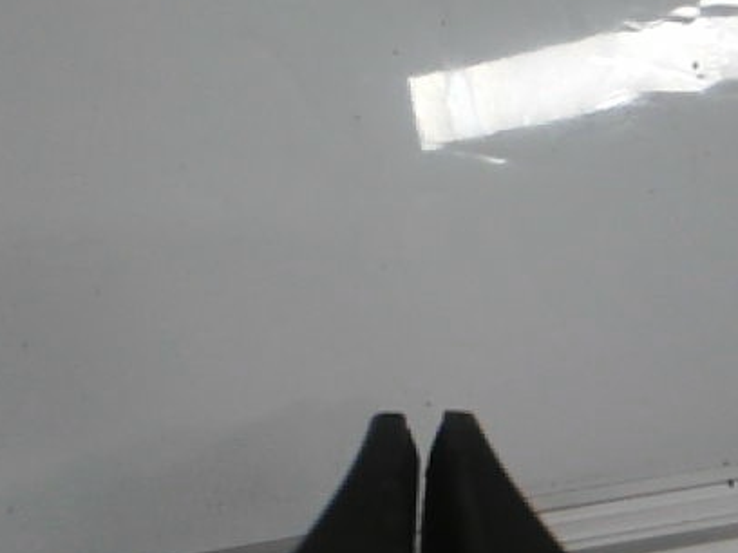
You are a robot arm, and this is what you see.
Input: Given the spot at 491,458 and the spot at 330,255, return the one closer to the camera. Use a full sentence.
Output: Of the spot at 491,458 and the spot at 330,255, the one in front from the camera's view is the spot at 491,458.
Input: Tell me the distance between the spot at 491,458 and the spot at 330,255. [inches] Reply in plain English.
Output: Straight-line distance, the spot at 491,458 to the spot at 330,255: 2.6 inches.
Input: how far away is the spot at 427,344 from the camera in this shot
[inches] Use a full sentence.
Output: Seen from the camera, the spot at 427,344 lies at a depth of 6.1 inches.
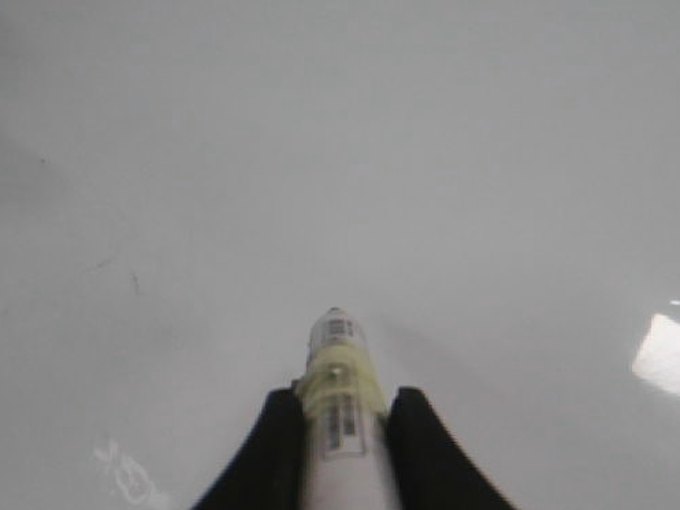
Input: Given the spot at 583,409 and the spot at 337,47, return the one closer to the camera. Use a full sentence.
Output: Of the spot at 583,409 and the spot at 337,47, the one in front from the camera's view is the spot at 583,409.
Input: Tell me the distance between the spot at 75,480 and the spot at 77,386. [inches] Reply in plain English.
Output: Straight-line distance, the spot at 75,480 to the spot at 77,386: 1.5 inches.
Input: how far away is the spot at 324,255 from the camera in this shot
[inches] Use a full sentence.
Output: Seen from the camera, the spot at 324,255 lies at a depth of 10.5 inches.
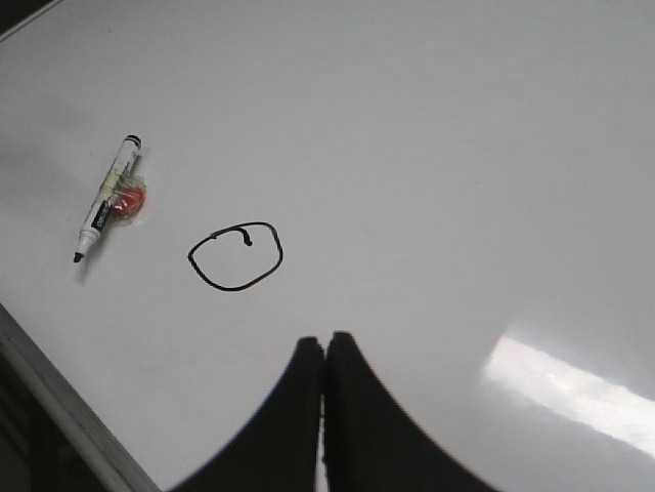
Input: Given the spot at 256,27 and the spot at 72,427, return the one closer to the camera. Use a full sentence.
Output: Of the spot at 256,27 and the spot at 72,427, the one in front from the camera's view is the spot at 72,427.
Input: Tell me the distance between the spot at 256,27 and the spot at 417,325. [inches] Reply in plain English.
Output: Straight-line distance, the spot at 256,27 to the spot at 417,325: 15.5 inches.
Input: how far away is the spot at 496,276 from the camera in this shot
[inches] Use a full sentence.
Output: Seen from the camera, the spot at 496,276 lies at a depth of 12.7 inches.
